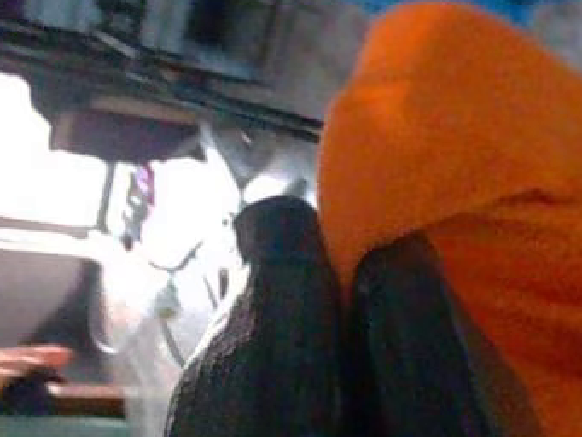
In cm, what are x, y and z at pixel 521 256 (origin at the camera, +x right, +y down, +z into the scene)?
(3.2, 0.5, 9.7)

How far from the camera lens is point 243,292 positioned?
71mm

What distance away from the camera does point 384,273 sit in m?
0.071

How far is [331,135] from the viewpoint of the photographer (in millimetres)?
83

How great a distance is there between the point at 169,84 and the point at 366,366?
1197mm

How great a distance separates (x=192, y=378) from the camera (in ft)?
0.219

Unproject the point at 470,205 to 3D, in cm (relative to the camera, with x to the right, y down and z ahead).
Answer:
(2.2, -0.2, 8.4)

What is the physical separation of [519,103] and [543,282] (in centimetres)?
2.7

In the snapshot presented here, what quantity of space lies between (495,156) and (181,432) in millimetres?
50

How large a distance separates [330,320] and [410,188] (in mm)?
19

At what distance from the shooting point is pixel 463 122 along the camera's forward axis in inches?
3.30

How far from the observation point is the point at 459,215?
87mm

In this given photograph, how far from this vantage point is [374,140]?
0.080 meters

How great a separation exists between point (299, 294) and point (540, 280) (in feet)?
0.154

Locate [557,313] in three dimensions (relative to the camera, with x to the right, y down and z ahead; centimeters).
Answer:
(4.0, 1.4, 10.4)

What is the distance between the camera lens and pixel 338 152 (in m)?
0.081

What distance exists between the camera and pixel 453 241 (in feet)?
0.303
